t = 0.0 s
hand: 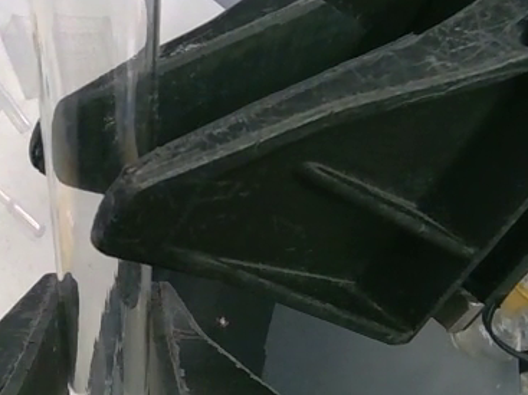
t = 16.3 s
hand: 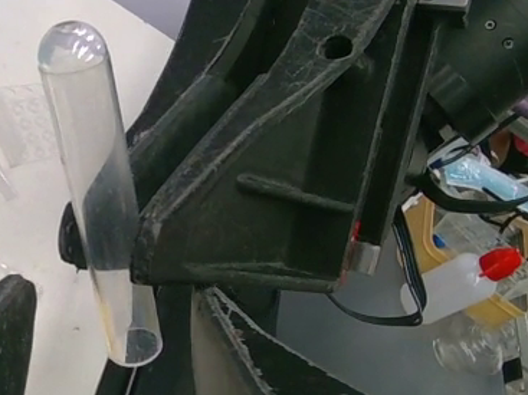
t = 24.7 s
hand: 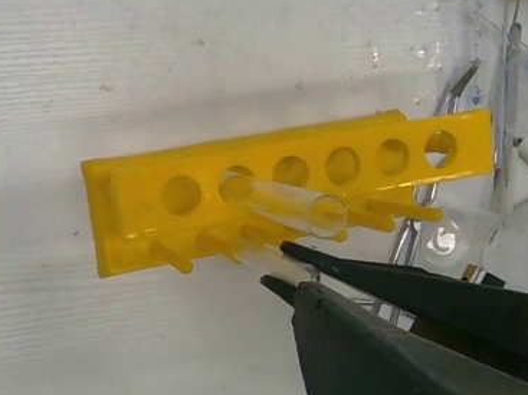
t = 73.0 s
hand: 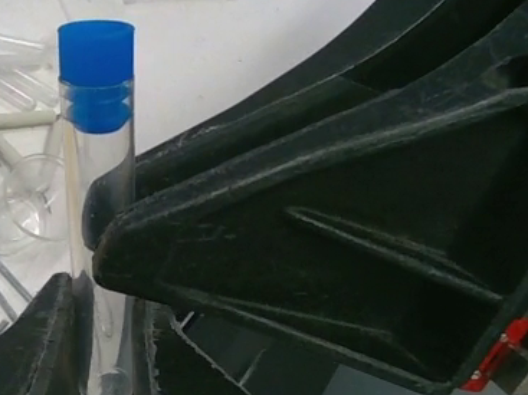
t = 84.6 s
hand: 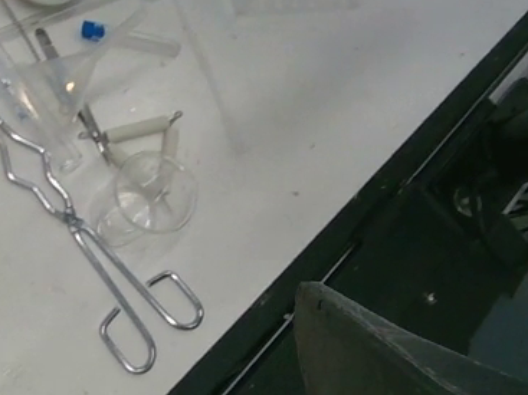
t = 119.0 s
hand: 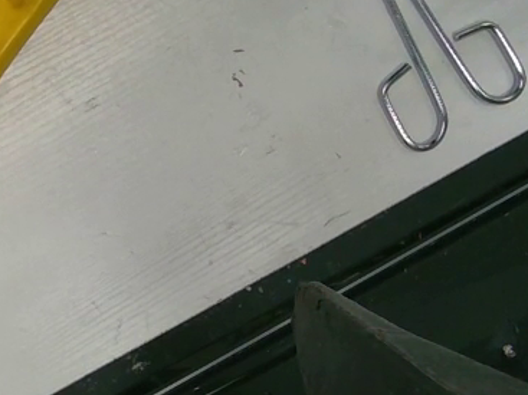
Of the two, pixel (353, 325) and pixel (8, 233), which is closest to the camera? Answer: pixel (353, 325)
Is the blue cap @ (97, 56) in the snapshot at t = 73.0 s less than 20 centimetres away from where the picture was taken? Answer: yes
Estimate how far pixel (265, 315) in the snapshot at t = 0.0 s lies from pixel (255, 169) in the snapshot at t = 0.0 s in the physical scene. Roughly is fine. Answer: 55 centimetres
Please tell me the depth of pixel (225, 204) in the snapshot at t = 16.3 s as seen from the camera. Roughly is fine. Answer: 14 centimetres
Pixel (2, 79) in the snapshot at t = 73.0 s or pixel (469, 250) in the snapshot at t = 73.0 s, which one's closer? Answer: pixel (469, 250) in the snapshot at t = 73.0 s
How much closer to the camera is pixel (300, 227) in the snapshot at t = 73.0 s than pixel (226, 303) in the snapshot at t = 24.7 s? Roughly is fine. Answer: 33 centimetres
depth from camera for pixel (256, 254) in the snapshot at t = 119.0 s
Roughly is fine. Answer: 37 centimetres
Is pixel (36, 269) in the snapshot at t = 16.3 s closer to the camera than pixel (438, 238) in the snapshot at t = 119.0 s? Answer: no
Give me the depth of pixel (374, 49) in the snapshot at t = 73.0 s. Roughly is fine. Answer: 14 centimetres
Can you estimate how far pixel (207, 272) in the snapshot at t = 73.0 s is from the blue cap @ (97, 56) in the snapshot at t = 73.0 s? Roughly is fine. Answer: 4 centimetres
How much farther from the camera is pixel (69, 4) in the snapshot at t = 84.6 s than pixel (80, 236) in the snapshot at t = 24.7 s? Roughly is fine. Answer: 9 centimetres
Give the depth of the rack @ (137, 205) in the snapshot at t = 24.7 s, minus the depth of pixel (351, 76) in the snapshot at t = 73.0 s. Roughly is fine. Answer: 19 centimetres
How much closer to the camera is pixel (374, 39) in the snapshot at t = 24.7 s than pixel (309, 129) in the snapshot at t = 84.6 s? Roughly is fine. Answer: 10 centimetres
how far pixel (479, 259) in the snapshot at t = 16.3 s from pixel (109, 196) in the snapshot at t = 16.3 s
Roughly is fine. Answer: 74 centimetres
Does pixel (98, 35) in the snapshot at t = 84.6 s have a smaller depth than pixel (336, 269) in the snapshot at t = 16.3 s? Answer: no
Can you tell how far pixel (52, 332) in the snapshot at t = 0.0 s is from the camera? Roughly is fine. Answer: 10 centimetres
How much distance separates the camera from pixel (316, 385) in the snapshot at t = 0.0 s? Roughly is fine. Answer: 64 centimetres
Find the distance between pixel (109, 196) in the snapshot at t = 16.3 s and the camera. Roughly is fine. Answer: 12 centimetres
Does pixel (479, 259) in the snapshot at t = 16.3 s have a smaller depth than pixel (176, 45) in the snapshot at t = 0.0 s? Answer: no
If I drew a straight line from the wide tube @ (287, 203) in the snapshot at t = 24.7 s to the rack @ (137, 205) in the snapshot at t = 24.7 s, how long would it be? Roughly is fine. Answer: 8 centimetres
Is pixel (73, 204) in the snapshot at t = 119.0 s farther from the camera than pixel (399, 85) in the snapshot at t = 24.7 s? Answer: no
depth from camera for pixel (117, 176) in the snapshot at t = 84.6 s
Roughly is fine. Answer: 47 centimetres
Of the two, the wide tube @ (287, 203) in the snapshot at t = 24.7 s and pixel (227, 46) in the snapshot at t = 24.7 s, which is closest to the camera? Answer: the wide tube @ (287, 203) in the snapshot at t = 24.7 s
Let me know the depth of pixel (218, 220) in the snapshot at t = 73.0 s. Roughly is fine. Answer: 11 centimetres
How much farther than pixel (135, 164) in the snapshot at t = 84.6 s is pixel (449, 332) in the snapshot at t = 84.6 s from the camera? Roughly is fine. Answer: 10 centimetres
